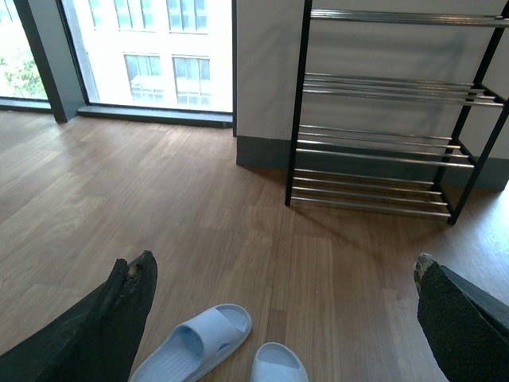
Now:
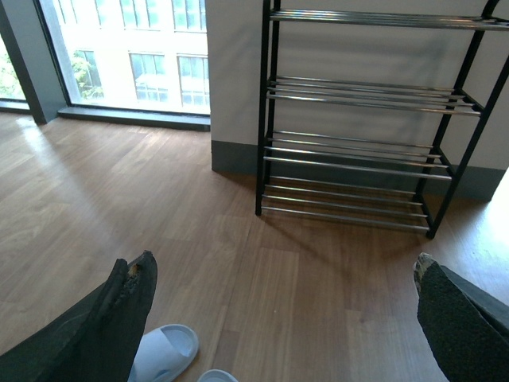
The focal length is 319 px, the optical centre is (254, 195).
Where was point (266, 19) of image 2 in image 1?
moved
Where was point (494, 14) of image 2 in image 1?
out of view
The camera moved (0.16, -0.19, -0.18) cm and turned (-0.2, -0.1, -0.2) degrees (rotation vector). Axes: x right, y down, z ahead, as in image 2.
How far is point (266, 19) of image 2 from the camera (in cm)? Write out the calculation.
Match in image 1: it moved, so can't triangulate
Estimated depth ≈ 63.8 cm
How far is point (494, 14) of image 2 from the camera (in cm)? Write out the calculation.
Match in image 1: out of view, so can't triangulate
Estimated depth ≈ 72.3 cm
